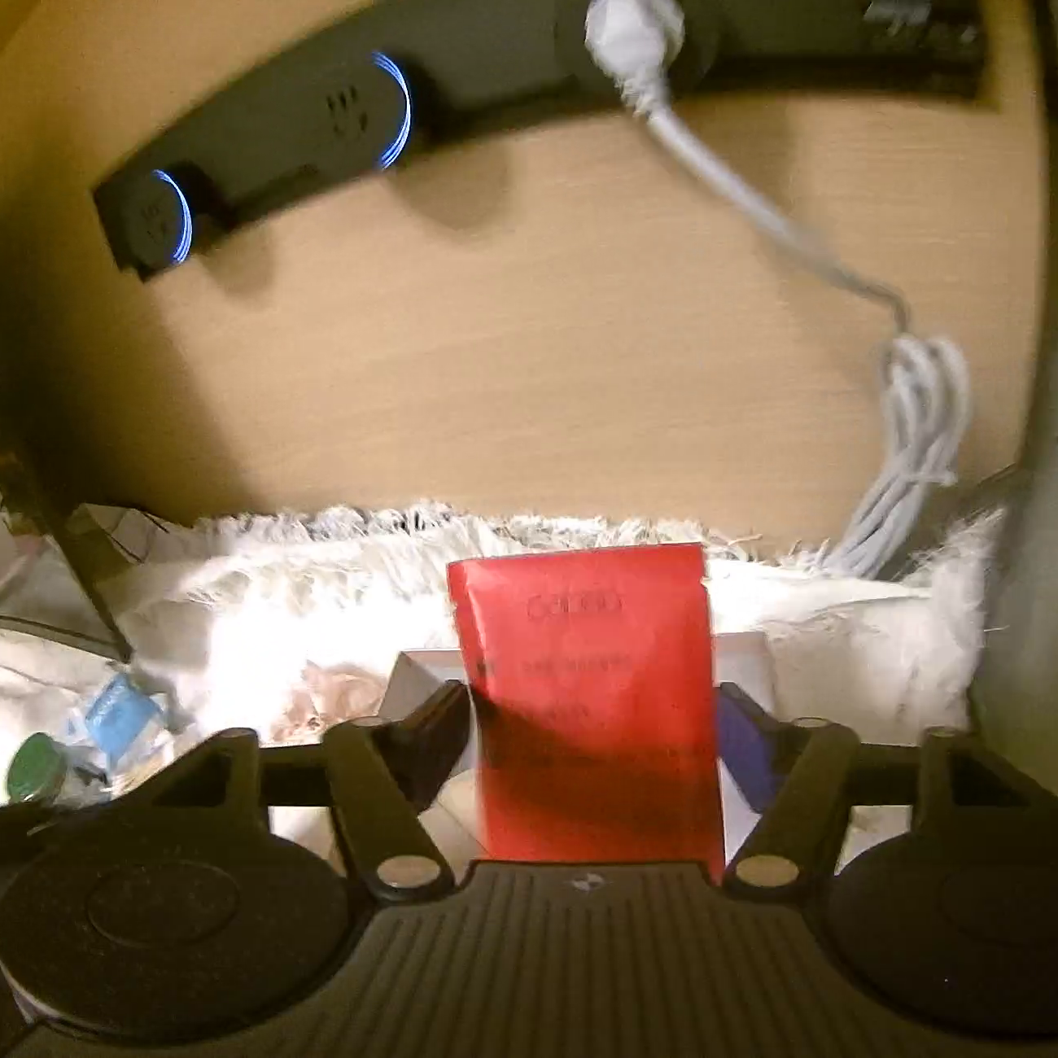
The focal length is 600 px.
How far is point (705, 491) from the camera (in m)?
0.33
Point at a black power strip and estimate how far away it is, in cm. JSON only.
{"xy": [271, 139], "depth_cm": 21.0}
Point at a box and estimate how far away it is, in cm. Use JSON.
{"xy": [747, 652], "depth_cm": 28.3}
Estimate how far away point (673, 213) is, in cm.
23.5
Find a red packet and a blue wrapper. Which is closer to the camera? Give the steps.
Red packet: at (588, 691), depth ~ 11.3 cm
Blue wrapper: at (111, 707), depth ~ 33.8 cm
Depths: 11.3 < 33.8
Answer: red packet
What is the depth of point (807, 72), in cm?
17.2
